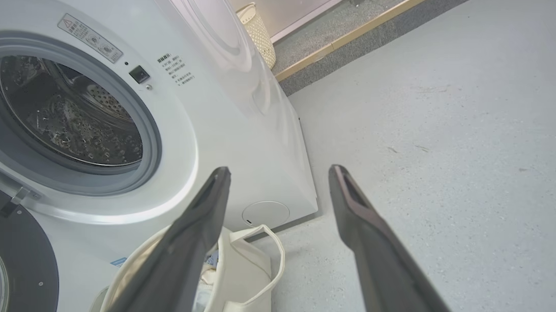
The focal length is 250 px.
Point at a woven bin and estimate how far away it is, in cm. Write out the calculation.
Position in the image: (259, 32)
Edge pixels: (244, 6), (274, 65)
Span in the image = √((274 − 244)² + (65 − 6)²) = 66 px
Real span ≈ 24.4 cm
Depth = focal length × real span / span in the image = 250 × 24.4 / 66 = 92.4 cm
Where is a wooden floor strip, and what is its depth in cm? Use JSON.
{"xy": [387, 12], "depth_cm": 88.8}
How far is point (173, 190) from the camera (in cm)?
53.8
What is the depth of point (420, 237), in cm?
46.0
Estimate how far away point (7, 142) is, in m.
0.45
